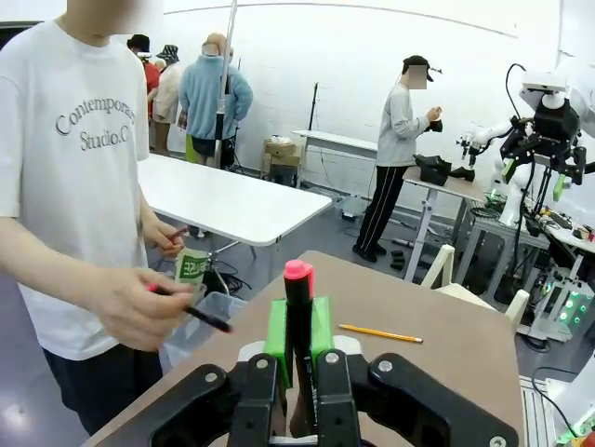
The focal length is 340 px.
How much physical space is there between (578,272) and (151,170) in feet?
10.193

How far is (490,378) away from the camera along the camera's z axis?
55.6 centimetres

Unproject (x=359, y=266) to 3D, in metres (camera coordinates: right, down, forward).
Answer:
(0.167, 0.098, 0.914)

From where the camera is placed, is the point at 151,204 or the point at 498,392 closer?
the point at 498,392

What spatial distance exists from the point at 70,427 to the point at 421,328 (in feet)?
5.040

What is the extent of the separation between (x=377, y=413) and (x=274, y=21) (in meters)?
4.768

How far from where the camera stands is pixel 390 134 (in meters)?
2.322

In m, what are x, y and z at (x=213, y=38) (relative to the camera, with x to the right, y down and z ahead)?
(-0.674, -1.520, 2.316)

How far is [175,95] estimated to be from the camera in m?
3.337

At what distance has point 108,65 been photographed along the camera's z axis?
0.444 meters

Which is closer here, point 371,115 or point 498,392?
point 498,392

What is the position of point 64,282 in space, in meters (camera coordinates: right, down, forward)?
(-0.267, 0.059, 0.318)

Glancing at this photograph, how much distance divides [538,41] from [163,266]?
4.580 metres

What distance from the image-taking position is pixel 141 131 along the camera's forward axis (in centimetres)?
63.9

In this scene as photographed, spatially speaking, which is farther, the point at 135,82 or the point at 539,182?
the point at 539,182

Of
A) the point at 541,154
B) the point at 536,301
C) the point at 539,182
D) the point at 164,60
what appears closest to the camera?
the point at 541,154

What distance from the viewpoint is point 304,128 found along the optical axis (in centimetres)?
424.5

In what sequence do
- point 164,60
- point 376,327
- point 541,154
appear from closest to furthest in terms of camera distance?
point 541,154, point 376,327, point 164,60

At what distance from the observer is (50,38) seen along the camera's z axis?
0.334 m

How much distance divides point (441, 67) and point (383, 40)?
0.758 m

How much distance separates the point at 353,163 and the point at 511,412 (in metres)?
3.816

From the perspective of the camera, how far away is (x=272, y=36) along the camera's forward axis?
13.076 ft

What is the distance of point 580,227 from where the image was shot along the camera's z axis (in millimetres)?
1872
